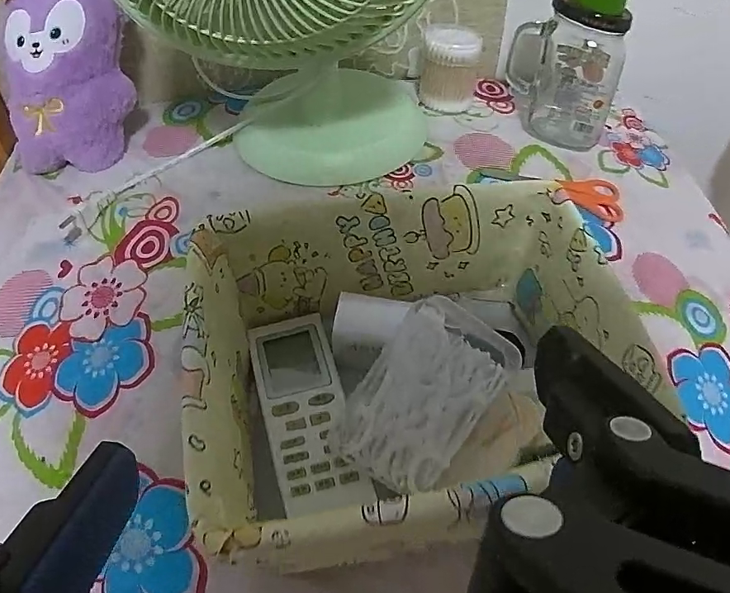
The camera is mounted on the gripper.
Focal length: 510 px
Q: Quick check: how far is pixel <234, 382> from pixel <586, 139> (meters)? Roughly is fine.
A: approx. 0.38 m
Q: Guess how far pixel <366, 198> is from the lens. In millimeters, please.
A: approx. 247 mm
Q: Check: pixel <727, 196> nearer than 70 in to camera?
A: yes
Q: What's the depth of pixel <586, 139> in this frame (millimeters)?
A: approx. 426 mm
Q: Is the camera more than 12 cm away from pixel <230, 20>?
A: yes
